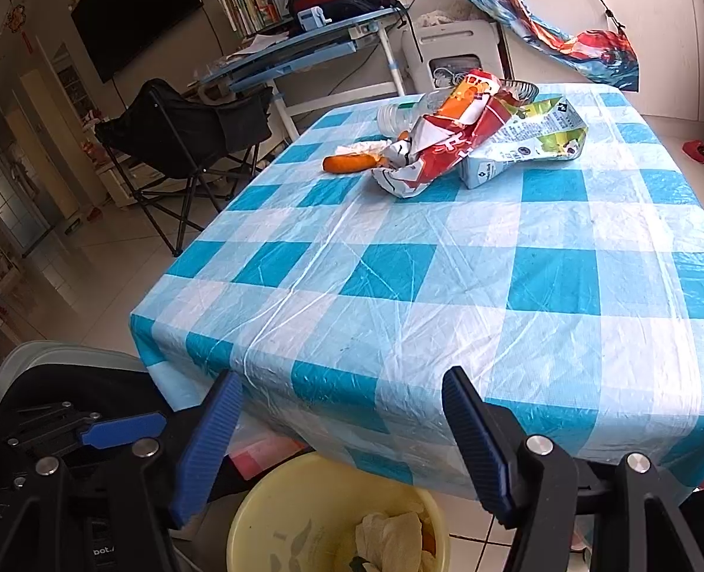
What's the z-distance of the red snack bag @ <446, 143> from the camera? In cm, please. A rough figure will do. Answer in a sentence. The photo places the red snack bag @ <446, 143> at a depth of 25 centimeters.
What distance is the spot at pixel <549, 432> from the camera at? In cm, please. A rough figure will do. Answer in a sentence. The camera is separated from the spot at pixel <549, 432> by 14 centimeters.
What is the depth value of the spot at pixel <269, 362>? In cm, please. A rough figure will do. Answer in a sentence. The z-distance from the camera to the spot at pixel <269, 362> is 22 centimeters.
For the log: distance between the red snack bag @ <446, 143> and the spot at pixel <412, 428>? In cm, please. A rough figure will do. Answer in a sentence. In the real scene, the red snack bag @ <446, 143> and the spot at pixel <412, 428> are separated by 20 centimeters, point to point.
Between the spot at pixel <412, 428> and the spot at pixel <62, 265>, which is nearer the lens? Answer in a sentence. The nearer to the camera, of the spot at pixel <62, 265> and the spot at pixel <412, 428>, is the spot at pixel <412, 428>.
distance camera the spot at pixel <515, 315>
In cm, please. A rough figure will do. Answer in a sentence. Seen from the camera, the spot at pixel <515, 315> lies at a depth of 18 centimeters.
